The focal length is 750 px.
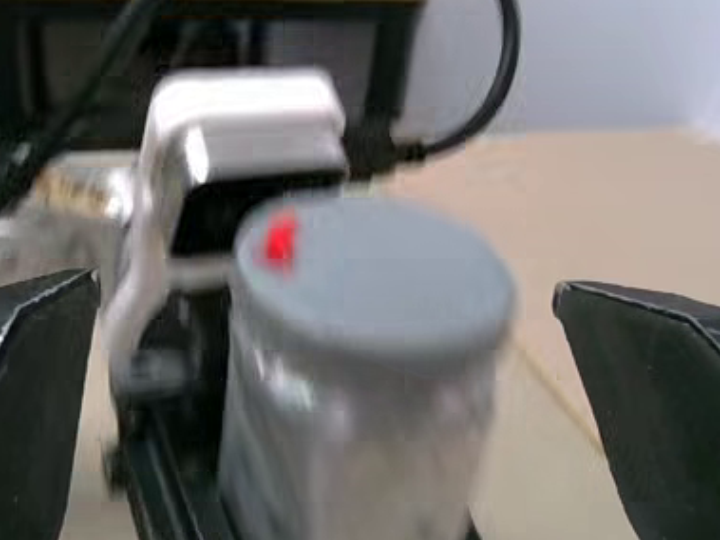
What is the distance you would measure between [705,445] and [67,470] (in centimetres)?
6.8

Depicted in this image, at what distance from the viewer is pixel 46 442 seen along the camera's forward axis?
0.08m

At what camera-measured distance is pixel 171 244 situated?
184mm

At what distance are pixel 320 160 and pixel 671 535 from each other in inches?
4.61

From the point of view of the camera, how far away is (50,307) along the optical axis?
0.265 feet

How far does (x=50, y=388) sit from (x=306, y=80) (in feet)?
0.43

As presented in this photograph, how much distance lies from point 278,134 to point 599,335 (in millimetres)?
103

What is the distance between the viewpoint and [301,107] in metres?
0.18

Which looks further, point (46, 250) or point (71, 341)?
point (46, 250)

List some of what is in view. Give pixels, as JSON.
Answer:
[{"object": "jar", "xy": [348, 398]}]

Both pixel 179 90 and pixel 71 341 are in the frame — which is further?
pixel 179 90

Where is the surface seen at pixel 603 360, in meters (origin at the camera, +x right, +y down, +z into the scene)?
(0.030, 0.011, 0.098)

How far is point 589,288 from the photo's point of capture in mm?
101

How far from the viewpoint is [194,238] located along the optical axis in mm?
183

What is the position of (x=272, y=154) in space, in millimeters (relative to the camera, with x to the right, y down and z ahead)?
(-21, -27, 175)

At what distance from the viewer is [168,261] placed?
189mm

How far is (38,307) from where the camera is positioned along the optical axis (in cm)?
7.8
